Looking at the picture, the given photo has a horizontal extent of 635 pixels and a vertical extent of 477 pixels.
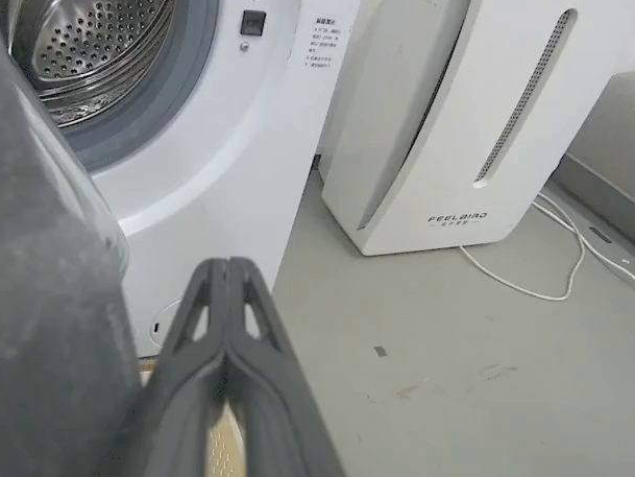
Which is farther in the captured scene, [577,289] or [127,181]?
[577,289]

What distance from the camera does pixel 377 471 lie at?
0.69 m

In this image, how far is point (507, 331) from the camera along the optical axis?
0.99 m

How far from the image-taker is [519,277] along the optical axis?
1.14 metres

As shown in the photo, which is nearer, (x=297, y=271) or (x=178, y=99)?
(x=178, y=99)

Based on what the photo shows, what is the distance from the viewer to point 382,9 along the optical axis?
907 millimetres

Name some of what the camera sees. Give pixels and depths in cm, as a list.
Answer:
- white appliance (492,69): 82.6 cm

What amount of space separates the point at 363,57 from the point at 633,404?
0.78m

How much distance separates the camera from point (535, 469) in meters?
0.77

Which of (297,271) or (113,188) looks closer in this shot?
(113,188)

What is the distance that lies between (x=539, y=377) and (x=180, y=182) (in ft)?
2.32

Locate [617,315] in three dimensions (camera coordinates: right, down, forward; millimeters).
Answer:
(598, 156, 1111)

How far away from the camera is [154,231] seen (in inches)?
21.65

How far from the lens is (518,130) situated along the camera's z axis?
0.95 metres

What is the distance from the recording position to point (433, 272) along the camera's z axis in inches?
42.26

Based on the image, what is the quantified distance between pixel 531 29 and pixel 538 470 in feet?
2.10

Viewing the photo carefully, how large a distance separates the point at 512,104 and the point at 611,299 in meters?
0.52

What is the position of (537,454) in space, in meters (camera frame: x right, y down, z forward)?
(0.317, 0.316, 0.788)
